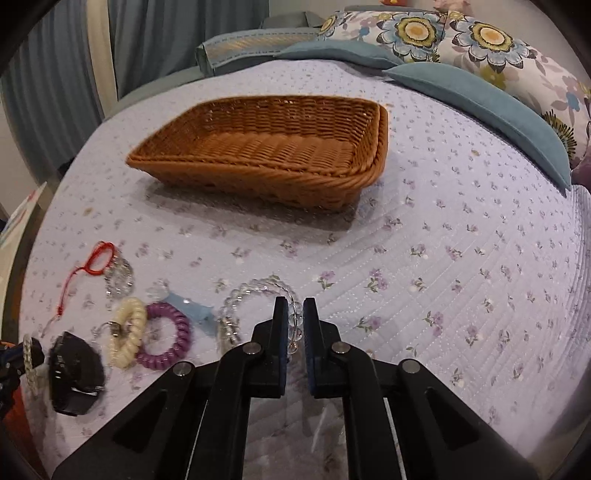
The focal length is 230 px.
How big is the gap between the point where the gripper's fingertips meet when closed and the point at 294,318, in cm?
1.4

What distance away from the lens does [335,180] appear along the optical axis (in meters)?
0.137

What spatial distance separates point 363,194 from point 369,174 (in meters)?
0.079

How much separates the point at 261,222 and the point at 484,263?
0.685 ft

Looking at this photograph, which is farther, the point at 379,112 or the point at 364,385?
the point at 379,112

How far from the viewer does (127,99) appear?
3.301ft

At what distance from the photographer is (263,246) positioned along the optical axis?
18.2 centimetres

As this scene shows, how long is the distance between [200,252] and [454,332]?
208 millimetres

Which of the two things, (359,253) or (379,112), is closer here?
(359,253)

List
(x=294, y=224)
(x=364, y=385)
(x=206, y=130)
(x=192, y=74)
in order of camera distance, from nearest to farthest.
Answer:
(x=364, y=385)
(x=294, y=224)
(x=206, y=130)
(x=192, y=74)

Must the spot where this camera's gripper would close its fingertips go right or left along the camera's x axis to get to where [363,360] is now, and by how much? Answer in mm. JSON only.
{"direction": "right", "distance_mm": 23}

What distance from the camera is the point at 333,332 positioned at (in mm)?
90

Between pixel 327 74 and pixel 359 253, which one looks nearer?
pixel 359 253

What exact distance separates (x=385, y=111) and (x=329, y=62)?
0.692 meters

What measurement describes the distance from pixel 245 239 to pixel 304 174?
78mm

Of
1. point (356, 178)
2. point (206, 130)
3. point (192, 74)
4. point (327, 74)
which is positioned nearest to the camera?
point (356, 178)

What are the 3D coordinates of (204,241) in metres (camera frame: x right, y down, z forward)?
(-0.080, -0.004, 0.190)

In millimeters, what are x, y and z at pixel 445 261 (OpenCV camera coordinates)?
(124, 13, 157)

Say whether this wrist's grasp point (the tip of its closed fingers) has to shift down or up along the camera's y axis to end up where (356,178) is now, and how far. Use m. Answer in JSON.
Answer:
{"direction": "up", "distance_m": 0.080}

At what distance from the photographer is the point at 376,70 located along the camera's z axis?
572 mm

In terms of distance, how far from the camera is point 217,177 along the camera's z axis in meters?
0.184

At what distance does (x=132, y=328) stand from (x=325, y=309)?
13.0 cm

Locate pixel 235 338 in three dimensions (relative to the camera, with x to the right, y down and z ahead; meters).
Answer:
(-0.038, 0.059, 0.134)

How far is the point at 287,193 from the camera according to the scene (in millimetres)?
177

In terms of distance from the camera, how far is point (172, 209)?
22.0 centimetres

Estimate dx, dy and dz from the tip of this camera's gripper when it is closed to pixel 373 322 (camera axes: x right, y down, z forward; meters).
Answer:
(0.049, 0.012, 0.004)

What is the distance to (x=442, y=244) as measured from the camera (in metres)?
0.168
